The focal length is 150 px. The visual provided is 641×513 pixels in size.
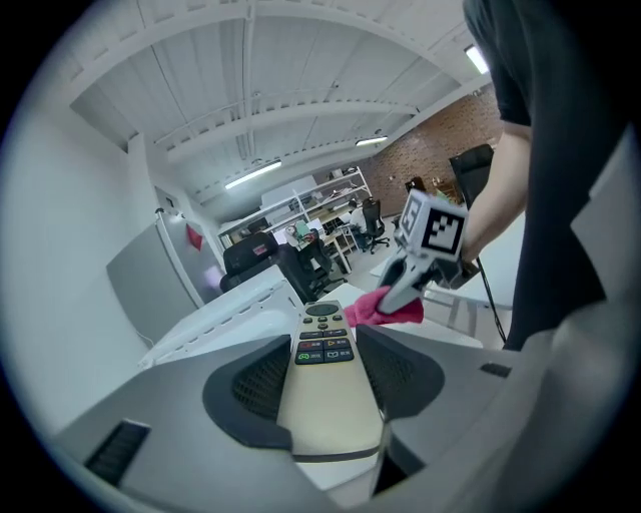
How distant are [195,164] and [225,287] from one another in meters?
2.348

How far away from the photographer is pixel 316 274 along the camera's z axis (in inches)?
80.91

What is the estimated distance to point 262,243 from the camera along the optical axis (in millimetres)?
916

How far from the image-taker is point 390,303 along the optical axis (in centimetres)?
21.1

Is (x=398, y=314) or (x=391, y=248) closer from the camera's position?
(x=398, y=314)

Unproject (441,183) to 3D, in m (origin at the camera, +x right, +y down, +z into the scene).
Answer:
(3.364, -1.999, 3.410)

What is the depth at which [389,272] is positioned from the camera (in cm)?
26.4

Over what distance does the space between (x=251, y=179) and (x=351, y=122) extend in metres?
2.630

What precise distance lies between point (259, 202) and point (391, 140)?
4.447 metres

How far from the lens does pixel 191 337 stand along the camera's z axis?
0.228 m

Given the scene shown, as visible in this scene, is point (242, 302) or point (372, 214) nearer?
point (242, 302)

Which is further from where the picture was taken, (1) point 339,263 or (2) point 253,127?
(1) point 339,263

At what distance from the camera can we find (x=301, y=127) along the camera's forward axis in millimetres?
2338

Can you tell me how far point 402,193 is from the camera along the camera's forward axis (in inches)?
179.96

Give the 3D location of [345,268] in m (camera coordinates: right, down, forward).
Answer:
(0.428, 0.263, 2.836)

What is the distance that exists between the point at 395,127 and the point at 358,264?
172.56 inches

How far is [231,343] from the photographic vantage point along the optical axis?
24.0cm

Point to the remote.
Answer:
[327, 380]
